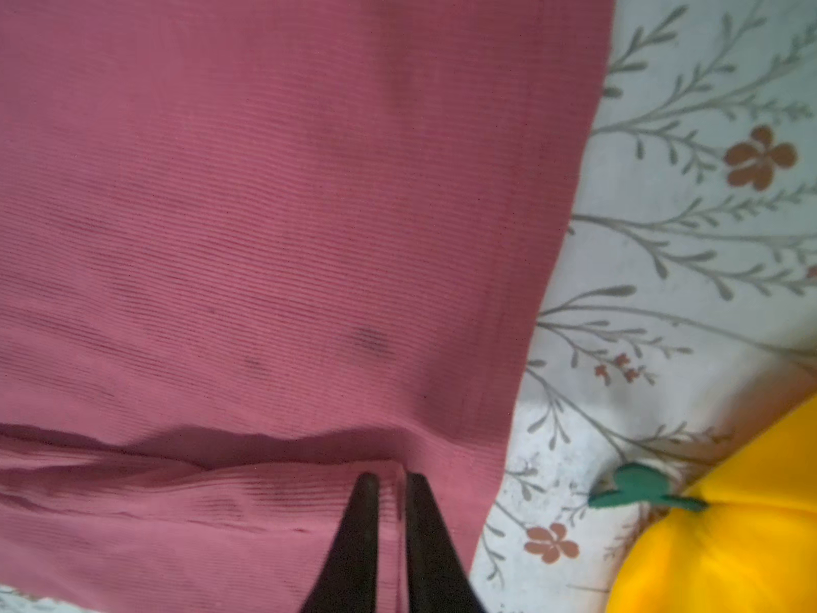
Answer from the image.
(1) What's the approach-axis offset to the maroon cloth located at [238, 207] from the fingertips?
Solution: about 3.3 cm
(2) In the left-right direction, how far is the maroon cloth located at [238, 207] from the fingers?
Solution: left by 4.3 cm
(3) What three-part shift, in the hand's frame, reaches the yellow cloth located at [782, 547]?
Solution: right by 9.7 cm / down by 0.2 cm / back by 1.1 cm
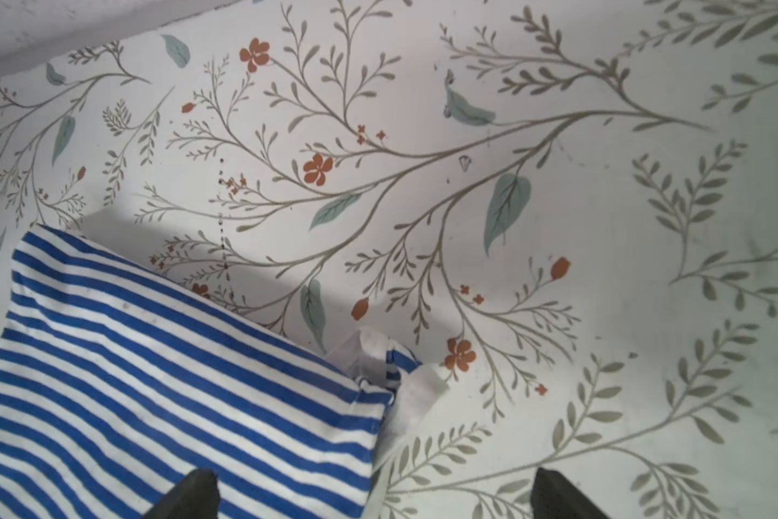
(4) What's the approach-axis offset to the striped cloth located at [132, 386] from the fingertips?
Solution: about 6.7 cm
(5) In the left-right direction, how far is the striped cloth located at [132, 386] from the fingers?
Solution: left by 11.2 cm
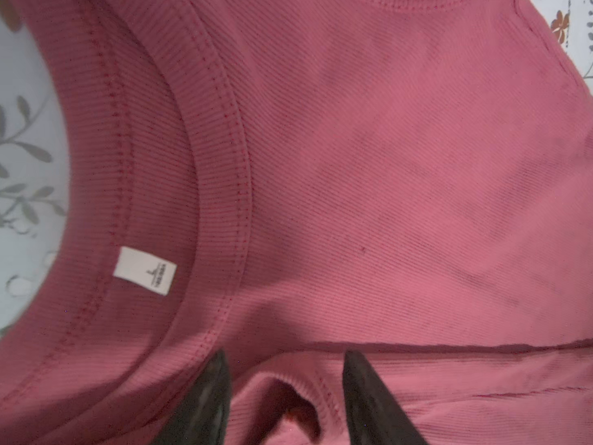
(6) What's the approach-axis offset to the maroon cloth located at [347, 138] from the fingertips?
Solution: about 4.9 cm
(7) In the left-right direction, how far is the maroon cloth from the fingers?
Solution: right by 2.1 cm
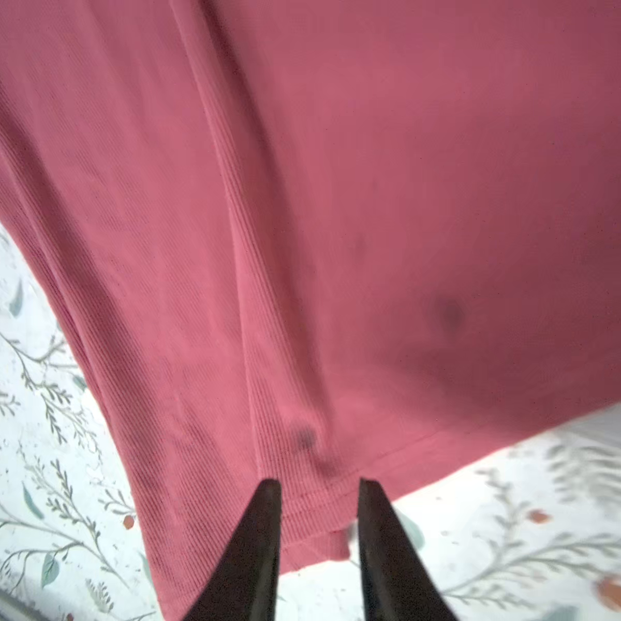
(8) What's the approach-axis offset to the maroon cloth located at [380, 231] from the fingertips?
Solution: about 6.9 cm
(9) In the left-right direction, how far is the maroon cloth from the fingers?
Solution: right by 2.2 cm
